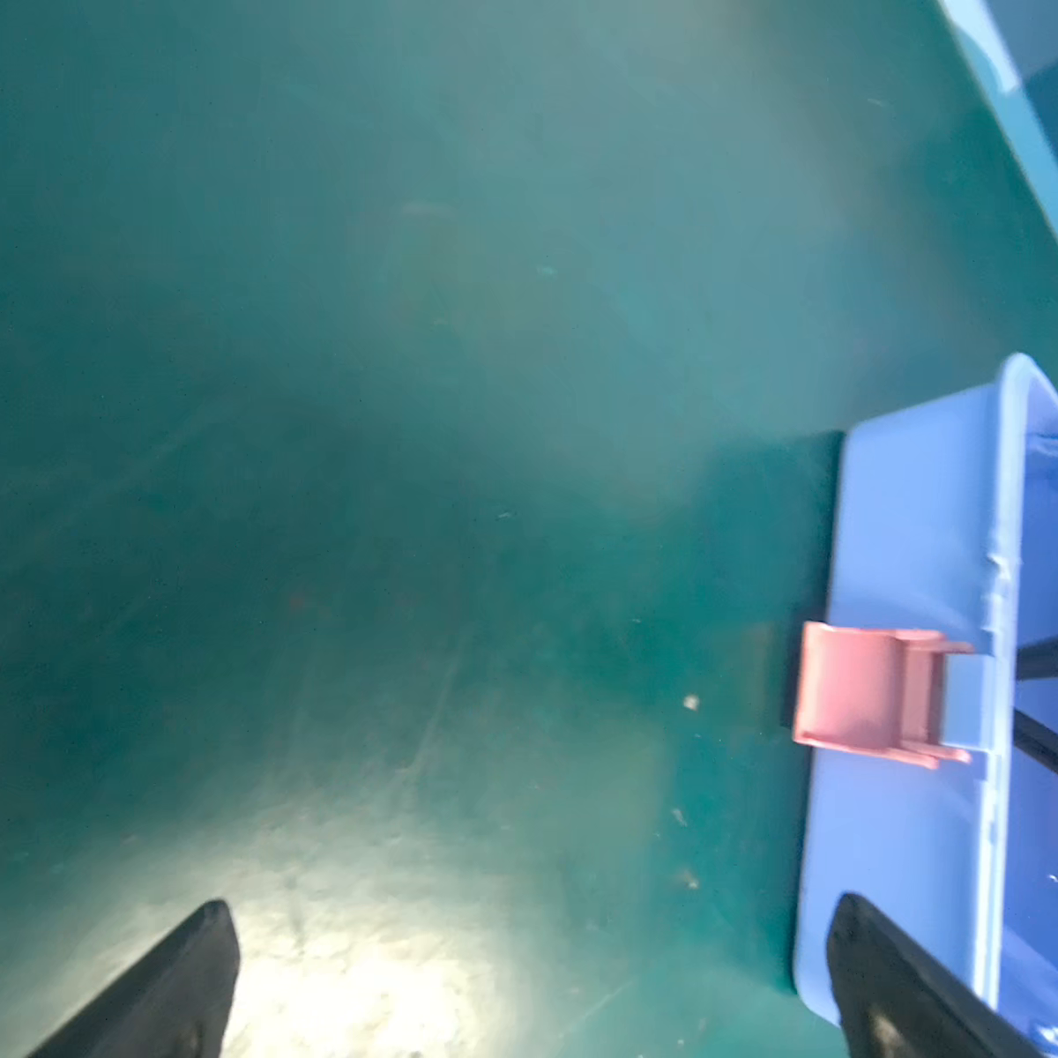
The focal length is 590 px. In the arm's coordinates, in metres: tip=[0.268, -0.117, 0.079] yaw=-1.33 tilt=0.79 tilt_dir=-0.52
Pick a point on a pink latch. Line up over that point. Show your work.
Pink latch: pixel (861, 690)
Going straight down, the gripper lands at: (372, 800)
Gap right in the picture ≈ 0.184 m
Gap up in the picture ≈ 0.016 m
Picture right, in the arm's axes = (cos(yaw), sin(yaw)) = (cos(-1.33), sin(-1.33)) = (0.238, -0.971)
Picture up, in the arm's axes = (-sin(yaw), cos(yaw)) = (0.971, 0.238)
Move = gap right × picture right + gap up × picture up = 0.184 × (0.238, -0.971) + 0.016 × (0.971, 0.238) = (0.059, -0.175) m
Goal = tip + move = (0.268, -0.117) + (0.059, -0.175) = (0.327, -0.292) m
Length of the move = √(0.059² + (-0.175)²) = 0.185 m
Lined up to begin with (within 0.02 m)? 0.185 ≥ 0.02, so no
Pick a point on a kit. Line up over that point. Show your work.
Kit: pixel (905, 567)
Going straight down, the gripper lands at: (372, 800)
Gap right in the picture ≈ 0.200 m
Gap up in the picture ≈ 0.061 m
Picture right, in the arm's axes = (cos(yaw), sin(yaw)) = (cos(-1.33), sin(-1.33)) = (0.238, -0.971)
Picture up, in the arm's axes = (-sin(yaw), cos(yaw)) = (0.971, 0.238)
Move = gap right × picture right + gap up × picture up = 0.200 × (0.238, -0.971) + 0.061 × (0.971, 0.238) = (0.107, -0.180) m
Goal = tip + move = (0.268, -0.117) + (0.107, -0.180) = (0.375, -0.297) m
Length of the move = √(0.107² + (-0.180)²) = 0.209 m
Lined up to begin with (within 0.02 m)? 0.209 ≥ 0.02, so no
